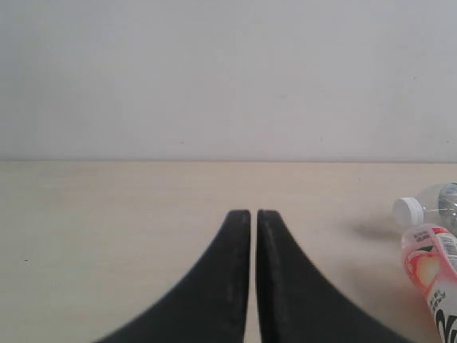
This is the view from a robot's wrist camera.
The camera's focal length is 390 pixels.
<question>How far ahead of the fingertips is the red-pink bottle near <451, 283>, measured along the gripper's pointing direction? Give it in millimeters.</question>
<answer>152mm.</answer>
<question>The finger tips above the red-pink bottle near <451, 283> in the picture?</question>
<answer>Yes.</answer>
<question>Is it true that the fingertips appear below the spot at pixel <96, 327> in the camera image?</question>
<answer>No.</answer>
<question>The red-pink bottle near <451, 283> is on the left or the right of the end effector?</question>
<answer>Right.</answer>
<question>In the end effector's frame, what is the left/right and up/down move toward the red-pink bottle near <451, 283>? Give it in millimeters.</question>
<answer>Right: 155mm; down: 150mm.</answer>
